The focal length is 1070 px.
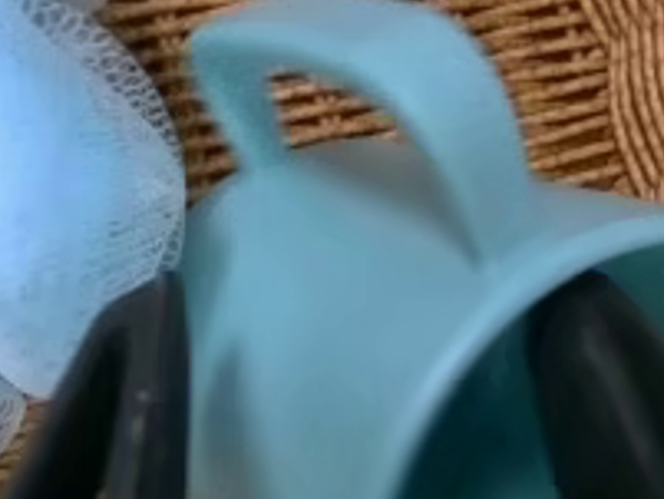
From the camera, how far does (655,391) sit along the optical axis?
9.3 cm

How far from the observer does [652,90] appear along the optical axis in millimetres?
224

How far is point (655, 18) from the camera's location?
8.67 inches

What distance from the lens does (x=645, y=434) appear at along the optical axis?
90mm
